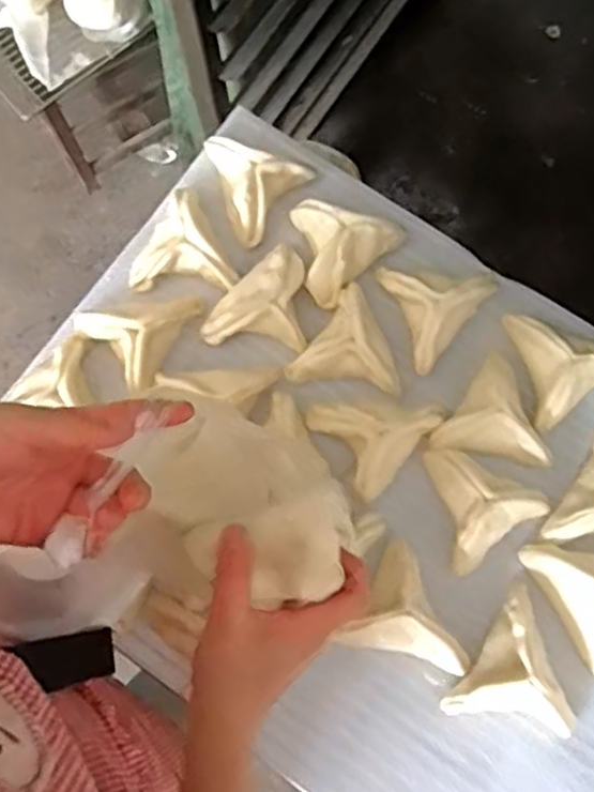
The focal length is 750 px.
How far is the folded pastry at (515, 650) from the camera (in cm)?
61.9
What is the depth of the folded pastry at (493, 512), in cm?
66.2
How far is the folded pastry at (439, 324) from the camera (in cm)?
70.0
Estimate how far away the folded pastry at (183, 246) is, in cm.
71.4
